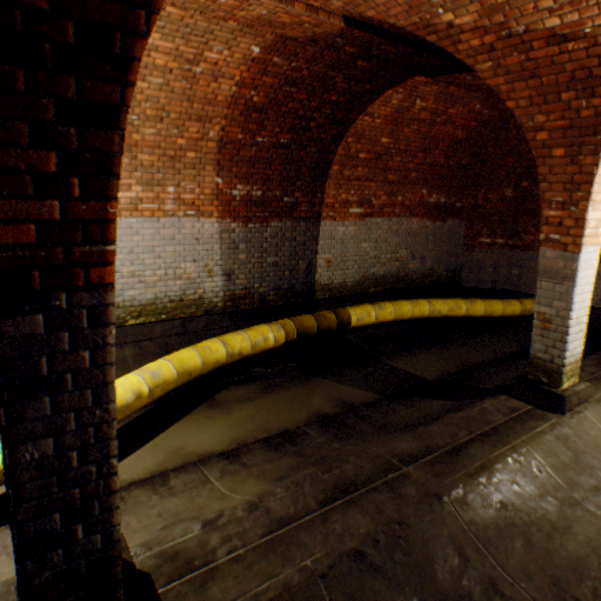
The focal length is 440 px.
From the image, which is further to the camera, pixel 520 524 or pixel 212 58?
pixel 212 58

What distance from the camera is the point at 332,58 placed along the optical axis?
6258 mm

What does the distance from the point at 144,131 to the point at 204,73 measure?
1.19m

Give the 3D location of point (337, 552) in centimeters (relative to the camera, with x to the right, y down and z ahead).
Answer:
(26, 165, 300)

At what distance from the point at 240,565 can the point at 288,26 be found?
537 centimetres

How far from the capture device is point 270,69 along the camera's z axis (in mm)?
6266

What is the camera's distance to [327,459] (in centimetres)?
430

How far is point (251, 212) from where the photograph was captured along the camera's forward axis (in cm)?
776

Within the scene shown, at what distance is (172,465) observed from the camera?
4779 millimetres

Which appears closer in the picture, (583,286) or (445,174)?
(583,286)

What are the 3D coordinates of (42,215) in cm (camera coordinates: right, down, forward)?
(-100, -34, 180)

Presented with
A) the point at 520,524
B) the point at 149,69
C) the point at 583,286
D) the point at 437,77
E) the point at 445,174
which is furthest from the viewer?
the point at 445,174

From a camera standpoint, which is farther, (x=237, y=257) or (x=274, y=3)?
(x=237, y=257)

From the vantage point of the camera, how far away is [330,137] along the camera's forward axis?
25.8 feet

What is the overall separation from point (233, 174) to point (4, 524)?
5370 mm

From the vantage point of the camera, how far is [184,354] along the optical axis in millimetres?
5846

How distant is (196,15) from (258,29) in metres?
0.72

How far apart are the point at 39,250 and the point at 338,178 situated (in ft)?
23.8

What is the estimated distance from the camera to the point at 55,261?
1874 millimetres

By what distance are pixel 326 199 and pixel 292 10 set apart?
412 cm

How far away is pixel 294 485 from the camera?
144 inches

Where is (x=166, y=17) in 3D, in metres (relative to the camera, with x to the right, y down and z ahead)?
(-1.53, -3.28, 5.07)

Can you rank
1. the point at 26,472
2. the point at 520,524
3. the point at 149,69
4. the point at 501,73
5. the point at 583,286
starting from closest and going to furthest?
the point at 26,472 < the point at 520,524 < the point at 501,73 < the point at 583,286 < the point at 149,69
